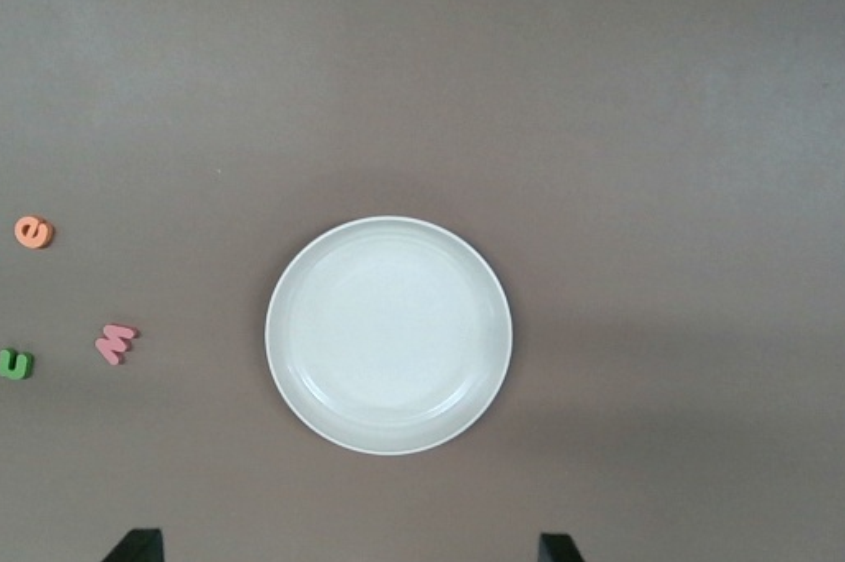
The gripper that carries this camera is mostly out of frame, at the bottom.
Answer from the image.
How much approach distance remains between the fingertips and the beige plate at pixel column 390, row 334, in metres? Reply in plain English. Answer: That'd be 0.371 m.
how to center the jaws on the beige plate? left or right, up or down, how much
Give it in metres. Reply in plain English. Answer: Needs 0.007 m right and 0.002 m up to point at the beige plate.
